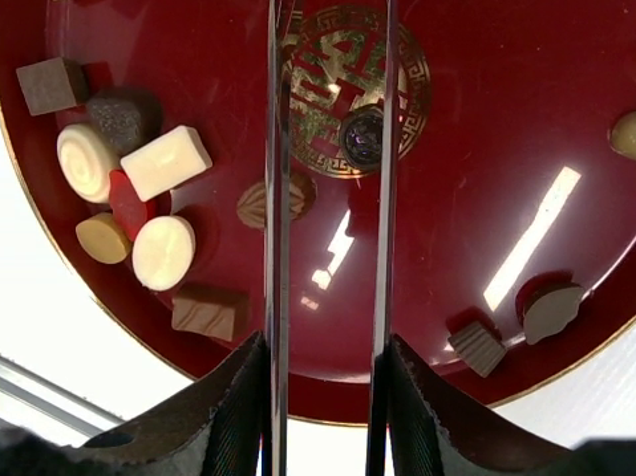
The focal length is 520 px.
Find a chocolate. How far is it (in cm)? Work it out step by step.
Pixel: (55, 85)
Endpoints: (23, 93), (83, 77)
Apparent span = √((83 − 23)² + (93 − 77)²) = 62 px
Actual span ≈ 2.7 cm
Distance from the camera = focal length × actual span ÷ apparent span = 520 × 2.7 ÷ 62 = 22.6 cm
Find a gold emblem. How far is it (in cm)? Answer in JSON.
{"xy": [340, 48], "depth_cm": 21.5}
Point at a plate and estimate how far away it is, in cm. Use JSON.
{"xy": [521, 72], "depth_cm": 20.8}
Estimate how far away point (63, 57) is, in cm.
23.3
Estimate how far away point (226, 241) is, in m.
0.25
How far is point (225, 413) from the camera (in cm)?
8.9
